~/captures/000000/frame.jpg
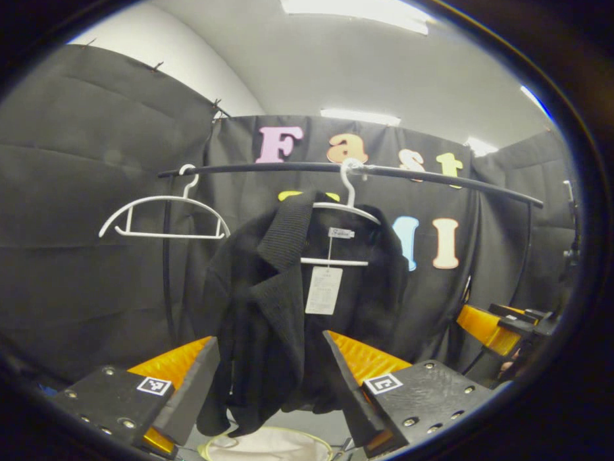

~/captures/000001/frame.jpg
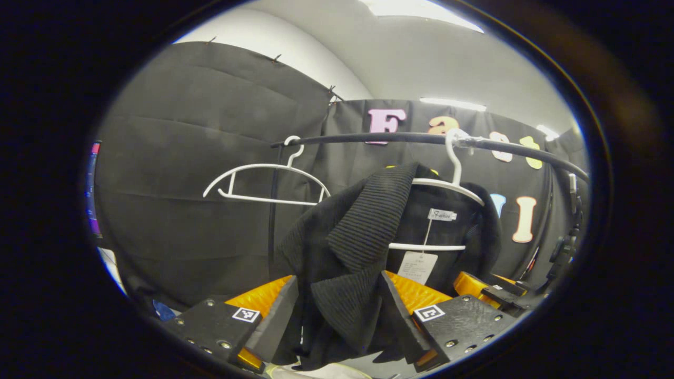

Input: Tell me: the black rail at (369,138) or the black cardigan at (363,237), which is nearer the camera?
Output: Should be the black cardigan.
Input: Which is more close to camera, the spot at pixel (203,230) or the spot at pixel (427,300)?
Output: The nearer one is the spot at pixel (427,300).
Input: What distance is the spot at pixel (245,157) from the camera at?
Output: 81.5 cm or so.
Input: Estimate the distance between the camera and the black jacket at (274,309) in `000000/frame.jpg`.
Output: I'd say 21.1 cm.
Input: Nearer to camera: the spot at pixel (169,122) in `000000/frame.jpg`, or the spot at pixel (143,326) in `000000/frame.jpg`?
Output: The spot at pixel (143,326) in `000000/frame.jpg` is nearer.
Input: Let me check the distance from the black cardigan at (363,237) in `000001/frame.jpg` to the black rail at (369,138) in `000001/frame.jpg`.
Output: My estimate is 22.4 cm.
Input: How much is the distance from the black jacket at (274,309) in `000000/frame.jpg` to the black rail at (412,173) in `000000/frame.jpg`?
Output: My estimate is 32.7 cm.
